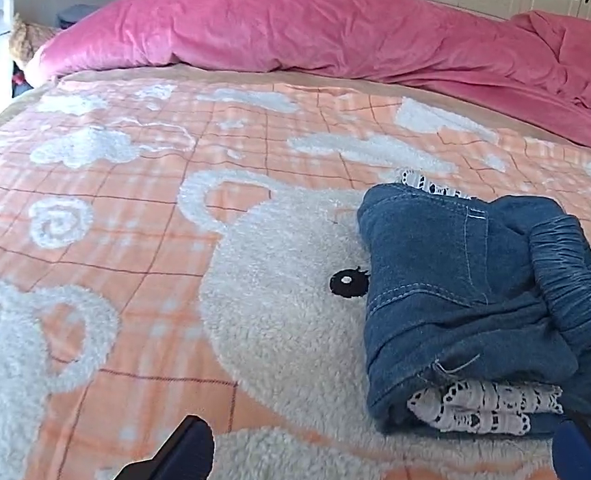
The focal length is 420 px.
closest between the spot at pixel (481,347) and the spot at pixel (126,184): the spot at pixel (481,347)
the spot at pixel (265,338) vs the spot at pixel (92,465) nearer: the spot at pixel (92,465)
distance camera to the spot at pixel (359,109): 57.4 cm
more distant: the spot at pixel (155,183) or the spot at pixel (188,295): the spot at pixel (155,183)
